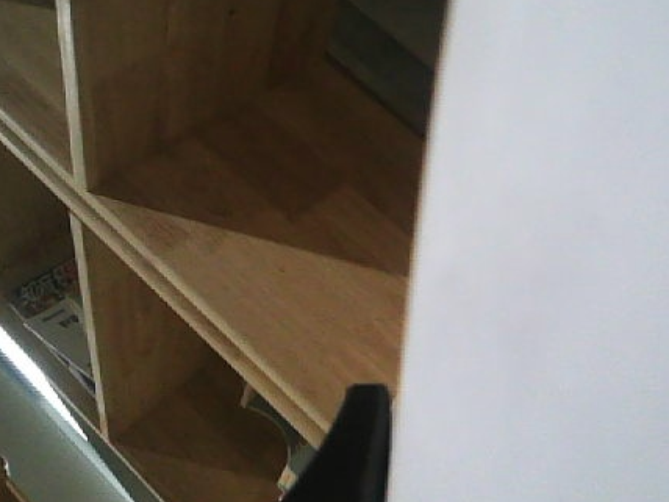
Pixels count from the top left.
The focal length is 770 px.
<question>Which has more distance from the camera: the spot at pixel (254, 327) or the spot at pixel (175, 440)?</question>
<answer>spot at pixel (175, 440)</answer>
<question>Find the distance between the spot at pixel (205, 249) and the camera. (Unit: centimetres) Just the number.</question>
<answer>64.4</answer>
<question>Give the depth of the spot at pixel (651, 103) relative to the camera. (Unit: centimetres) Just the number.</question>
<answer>4.8</answer>
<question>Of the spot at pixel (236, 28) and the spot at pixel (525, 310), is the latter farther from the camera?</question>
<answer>No.</answer>
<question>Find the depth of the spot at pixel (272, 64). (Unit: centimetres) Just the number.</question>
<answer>72.6</answer>
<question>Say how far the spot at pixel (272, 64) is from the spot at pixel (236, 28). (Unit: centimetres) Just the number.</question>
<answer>8.1</answer>
